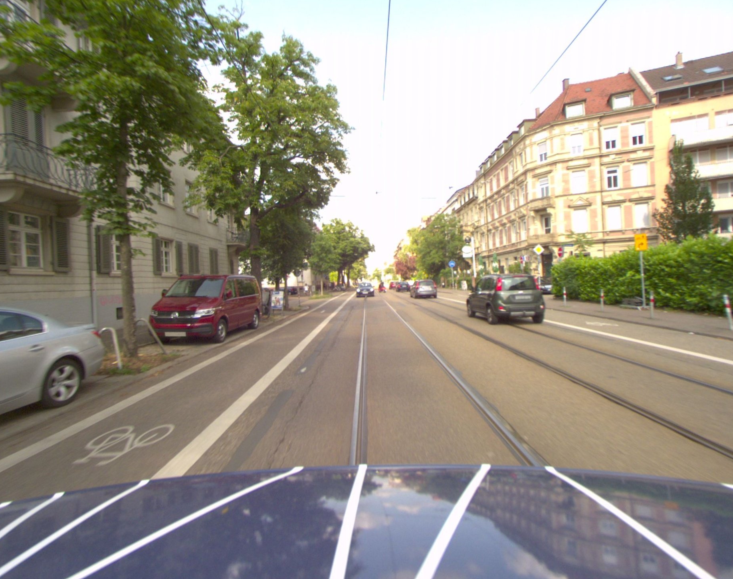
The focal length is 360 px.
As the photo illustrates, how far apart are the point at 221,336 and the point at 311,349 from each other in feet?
9.27

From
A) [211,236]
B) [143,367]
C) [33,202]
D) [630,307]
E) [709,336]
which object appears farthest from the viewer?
[211,236]

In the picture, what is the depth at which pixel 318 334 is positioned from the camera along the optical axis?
1208cm

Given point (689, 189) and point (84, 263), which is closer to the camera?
point (84, 263)

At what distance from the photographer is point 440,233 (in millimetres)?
52969

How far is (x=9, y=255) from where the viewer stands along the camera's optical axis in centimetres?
998

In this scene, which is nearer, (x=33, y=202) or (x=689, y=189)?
(x=33, y=202)

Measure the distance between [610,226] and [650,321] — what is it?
2531 centimetres

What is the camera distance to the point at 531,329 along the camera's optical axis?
36.1 ft

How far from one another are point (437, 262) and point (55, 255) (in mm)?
46044

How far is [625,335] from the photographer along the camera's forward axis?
9.89 meters

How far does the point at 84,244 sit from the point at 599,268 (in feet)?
68.6

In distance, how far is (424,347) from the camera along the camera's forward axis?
8.94m

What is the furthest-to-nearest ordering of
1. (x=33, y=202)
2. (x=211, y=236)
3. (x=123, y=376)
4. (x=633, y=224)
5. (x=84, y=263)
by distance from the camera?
(x=633, y=224), (x=211, y=236), (x=84, y=263), (x=33, y=202), (x=123, y=376)

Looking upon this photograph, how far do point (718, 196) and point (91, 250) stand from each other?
42474 millimetres

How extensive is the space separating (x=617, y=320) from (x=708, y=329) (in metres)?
2.52

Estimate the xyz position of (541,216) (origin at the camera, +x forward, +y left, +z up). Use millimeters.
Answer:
(35818, -17275, 7175)

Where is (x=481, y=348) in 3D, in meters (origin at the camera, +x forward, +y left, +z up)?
(8.40, -2.65, -1.34)

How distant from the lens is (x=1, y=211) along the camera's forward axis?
9.26 m

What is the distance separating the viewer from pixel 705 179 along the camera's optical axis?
98.2 ft

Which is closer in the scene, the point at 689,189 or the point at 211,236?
the point at 211,236

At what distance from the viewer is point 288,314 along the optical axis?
20.7 metres

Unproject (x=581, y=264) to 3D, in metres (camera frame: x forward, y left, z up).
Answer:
(19.26, -11.35, 1.32)
